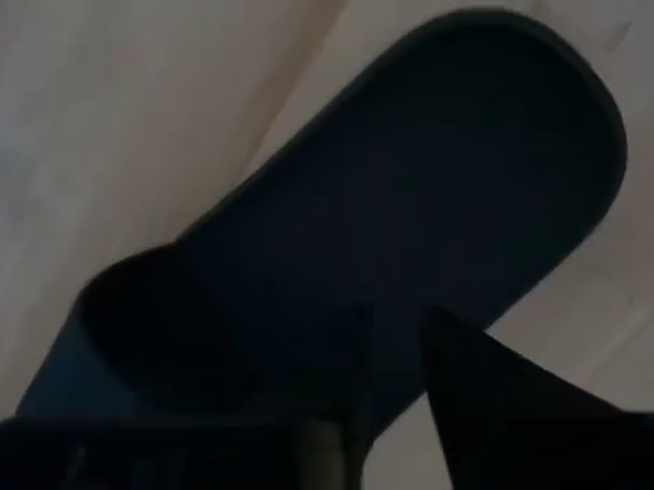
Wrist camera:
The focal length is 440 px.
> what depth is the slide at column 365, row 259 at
From the viewpoint of this photo, the slide at column 365, row 259 is 13.9 centimeters away.
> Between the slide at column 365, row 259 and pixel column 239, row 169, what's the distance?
In the real scene, the slide at column 365, row 259 and pixel column 239, row 169 are separated by 5.6 centimeters, point to point.
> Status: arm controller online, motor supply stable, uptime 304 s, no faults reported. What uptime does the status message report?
304 s
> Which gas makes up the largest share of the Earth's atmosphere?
Nitrogen makes up the largest share of the Earth's atmosphere.
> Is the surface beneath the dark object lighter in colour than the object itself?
Yes, the surface is lighter in colour than the object.
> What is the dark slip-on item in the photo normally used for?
It is normally worn on the foot as casual footwear.
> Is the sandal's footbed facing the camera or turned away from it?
The footbed is facing the camera.
